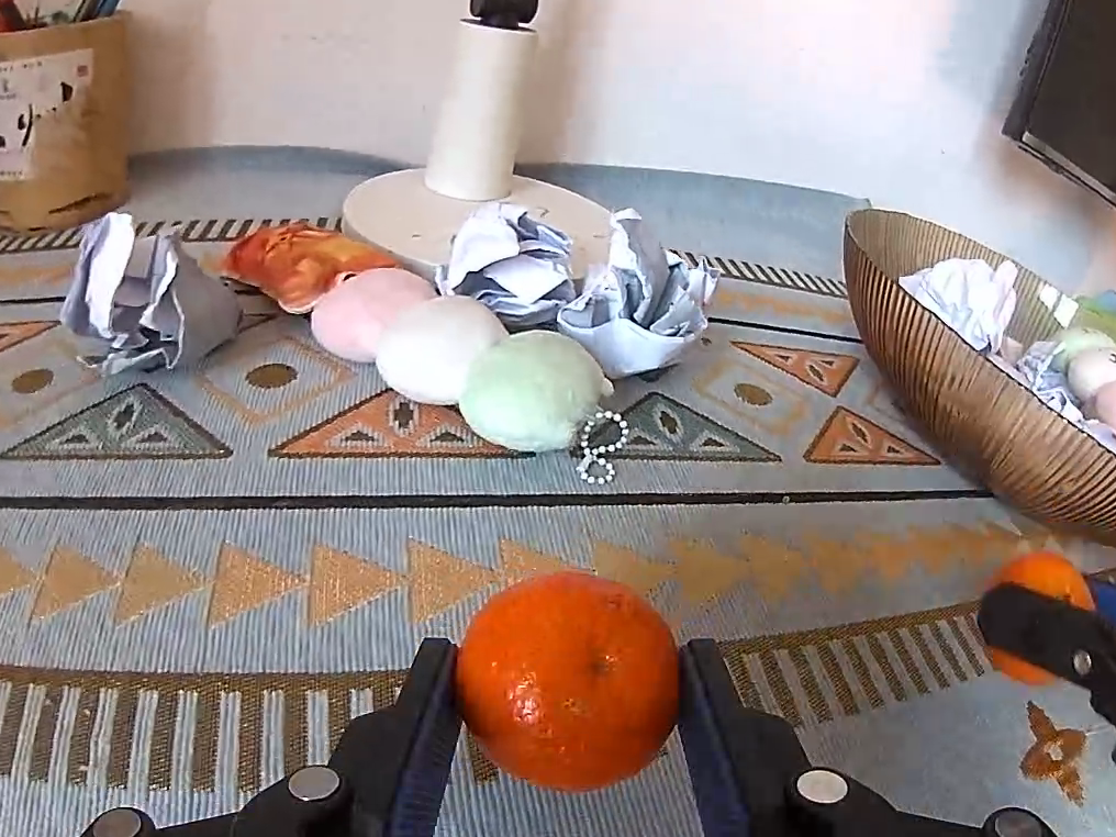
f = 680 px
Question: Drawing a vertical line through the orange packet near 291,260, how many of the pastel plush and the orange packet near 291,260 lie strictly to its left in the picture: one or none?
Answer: None.

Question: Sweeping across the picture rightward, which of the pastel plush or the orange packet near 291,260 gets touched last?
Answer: The pastel plush.

